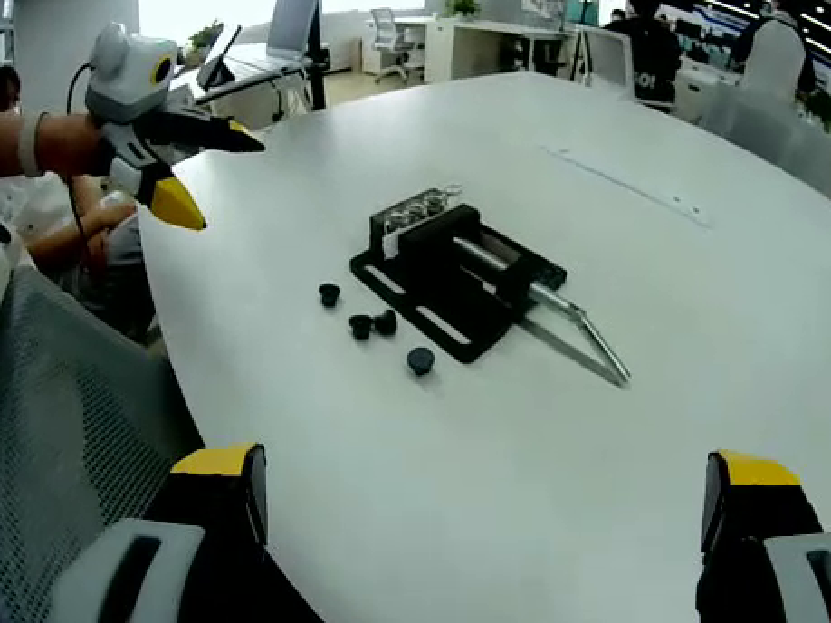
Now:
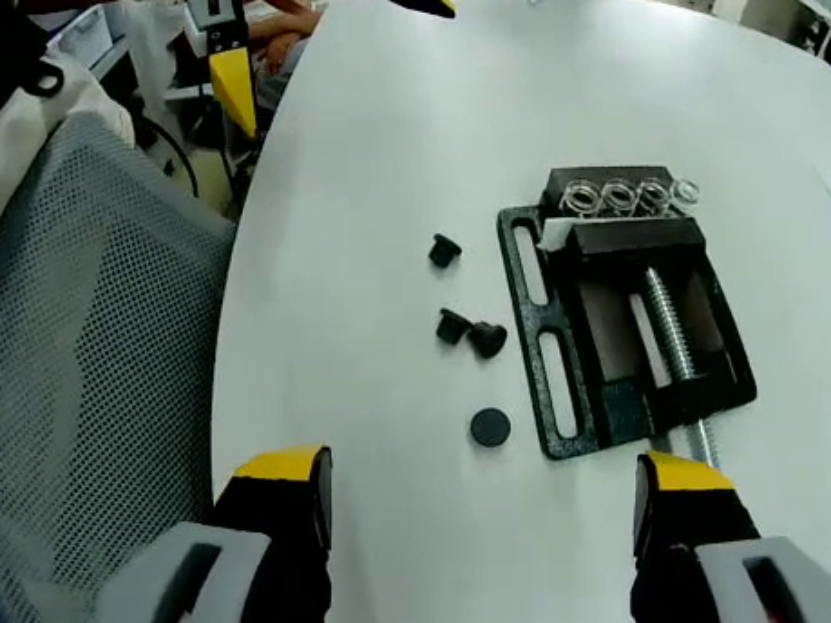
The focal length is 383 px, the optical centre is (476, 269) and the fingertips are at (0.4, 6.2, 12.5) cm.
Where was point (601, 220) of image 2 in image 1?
[412, 225]
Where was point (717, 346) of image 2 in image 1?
[518, 256]
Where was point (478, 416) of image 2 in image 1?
[410, 356]
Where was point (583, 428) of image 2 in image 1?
[473, 338]
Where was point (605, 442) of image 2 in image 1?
[493, 338]
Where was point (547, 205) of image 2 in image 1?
[377, 238]
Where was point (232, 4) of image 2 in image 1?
[149, 153]
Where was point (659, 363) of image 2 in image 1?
[489, 283]
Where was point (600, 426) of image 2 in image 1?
[482, 332]
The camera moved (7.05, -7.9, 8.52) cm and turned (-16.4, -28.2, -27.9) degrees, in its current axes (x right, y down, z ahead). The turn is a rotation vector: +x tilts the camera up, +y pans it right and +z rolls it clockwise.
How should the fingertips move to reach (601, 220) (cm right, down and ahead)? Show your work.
Same point in image 1: (412, 225)
Lens distortion: small
Corrected for the turn = (412, 225) rotated by (16.4, 28.2, 27.9) degrees = (665, 124)
Shift in y = 124 - 220 = -96 px
Pixels from centre = 124 - 269 = -145 px
Depth = (focal length * move down - pixels from centre * move ahead) / shift = (383 * (-7.9) - (-145) * 8.52) / (-96) = (-3025.7 - (-1235.4)) / (-96) = -1790.3 / (-96) = 18.6 cm
Right of the camera ~ 6.4 cm
Down from the camera ~ -2.5 cm
Offset = (right, down, depth) - fingertips = (6.4, -2.5, 18.6) - (0.4, 6.2, 12.5) = (6.0, -8.7, 6.1) cm
Between the fingers? no
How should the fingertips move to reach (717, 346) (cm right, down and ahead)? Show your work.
Same point in image 1: (518, 256)
Lens distortion: too large to triangulate
Depth ~ 17.0 cm
Right of the camera ~ 12.7 cm
Down from the camera ~ 4.0 cm
Offset = (right, down, depth) - fingertips = (12.7, 4.0, 17.0) - (0.4, 6.2, 12.5) = (12.3, -2.2, 4.5) cm
Between the fingers? no
